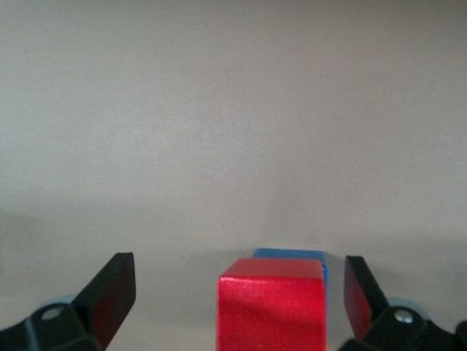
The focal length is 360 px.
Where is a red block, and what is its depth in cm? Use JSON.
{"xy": [271, 306], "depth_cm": 17.6}
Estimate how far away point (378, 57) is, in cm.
27.1
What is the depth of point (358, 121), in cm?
26.6
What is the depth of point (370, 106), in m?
0.266
